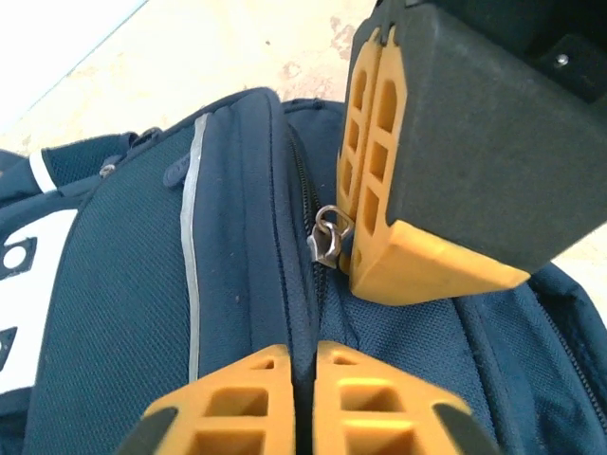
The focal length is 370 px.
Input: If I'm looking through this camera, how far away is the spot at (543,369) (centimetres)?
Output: 12.2 cm from the camera.
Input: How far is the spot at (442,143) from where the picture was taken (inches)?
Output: Close to 2.5 in.
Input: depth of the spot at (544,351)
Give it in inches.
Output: The spot at (544,351) sits about 4.8 in away.
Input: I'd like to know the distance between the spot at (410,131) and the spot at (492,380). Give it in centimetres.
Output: Looks like 8.1 cm.
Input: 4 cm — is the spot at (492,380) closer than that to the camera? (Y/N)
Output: N
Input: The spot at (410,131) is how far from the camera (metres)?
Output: 0.063 m.
